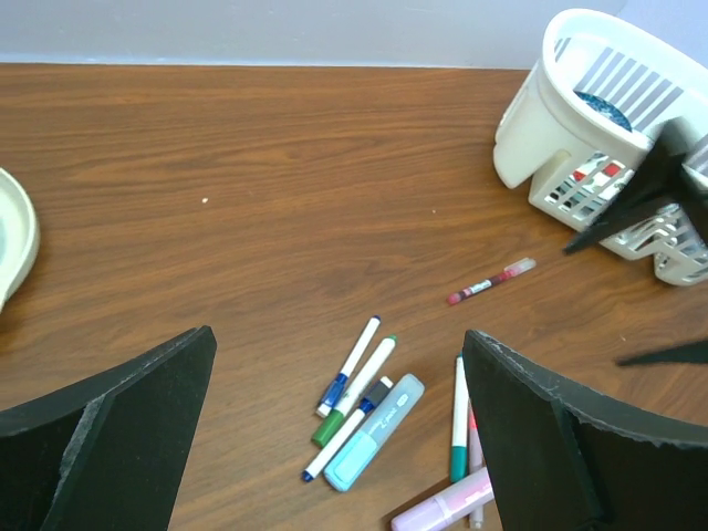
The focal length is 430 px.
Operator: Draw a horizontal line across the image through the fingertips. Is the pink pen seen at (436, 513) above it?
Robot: no
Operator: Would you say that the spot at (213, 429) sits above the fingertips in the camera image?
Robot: no
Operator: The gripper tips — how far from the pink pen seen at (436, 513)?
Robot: 25.9 cm
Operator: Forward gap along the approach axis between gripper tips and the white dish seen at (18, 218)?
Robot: 18.6 cm
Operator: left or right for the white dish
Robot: left
